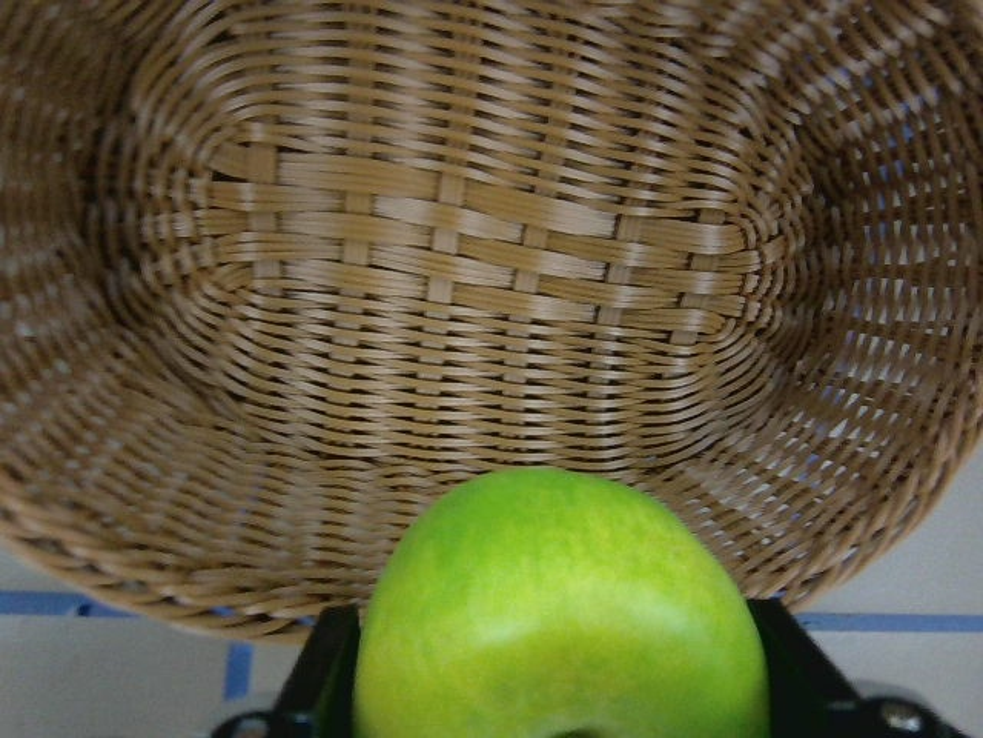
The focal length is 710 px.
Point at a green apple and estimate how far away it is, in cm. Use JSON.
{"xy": [547, 606], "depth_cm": 13.5}
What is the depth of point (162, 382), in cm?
24.2
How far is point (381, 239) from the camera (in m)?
0.246
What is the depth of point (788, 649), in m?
0.126
